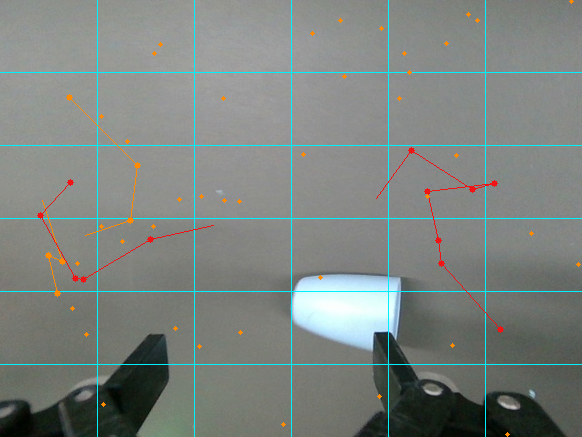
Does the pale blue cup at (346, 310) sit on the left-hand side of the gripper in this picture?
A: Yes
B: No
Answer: B
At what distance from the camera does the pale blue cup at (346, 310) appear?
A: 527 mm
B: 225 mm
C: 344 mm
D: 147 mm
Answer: C
